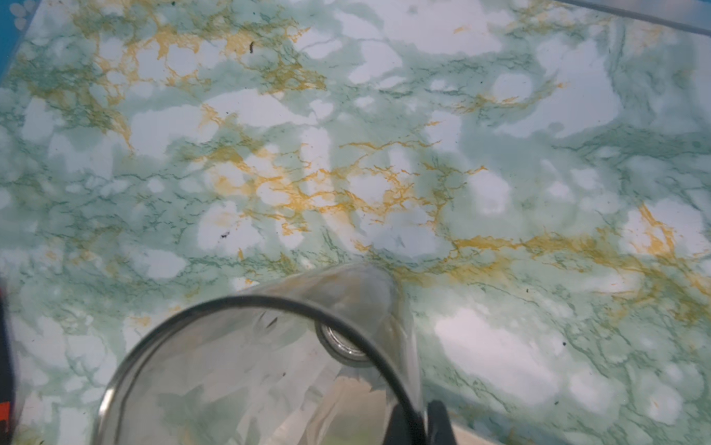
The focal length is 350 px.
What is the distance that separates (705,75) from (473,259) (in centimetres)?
19.4

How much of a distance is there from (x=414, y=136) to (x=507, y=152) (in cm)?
7.0

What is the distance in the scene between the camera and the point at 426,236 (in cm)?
25.0

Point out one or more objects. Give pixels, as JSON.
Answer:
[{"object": "glass", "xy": [237, 422]}]

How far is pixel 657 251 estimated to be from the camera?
0.643ft

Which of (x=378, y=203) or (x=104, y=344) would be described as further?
(x=104, y=344)

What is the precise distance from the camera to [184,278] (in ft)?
1.045

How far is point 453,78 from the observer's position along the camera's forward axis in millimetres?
260

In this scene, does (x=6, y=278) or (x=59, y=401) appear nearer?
(x=59, y=401)

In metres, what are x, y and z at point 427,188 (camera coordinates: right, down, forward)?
(0.056, -0.024, 0.255)

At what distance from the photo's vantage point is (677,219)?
7.63 inches

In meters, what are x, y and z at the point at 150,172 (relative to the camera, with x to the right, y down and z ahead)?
(-0.179, -0.042, 0.348)

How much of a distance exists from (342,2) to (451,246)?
0.715ft

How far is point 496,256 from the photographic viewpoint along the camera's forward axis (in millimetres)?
231

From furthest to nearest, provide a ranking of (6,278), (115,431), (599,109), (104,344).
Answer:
(6,278)
(104,344)
(599,109)
(115,431)

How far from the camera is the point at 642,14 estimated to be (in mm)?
222

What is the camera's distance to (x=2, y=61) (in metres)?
0.498

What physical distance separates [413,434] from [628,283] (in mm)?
202
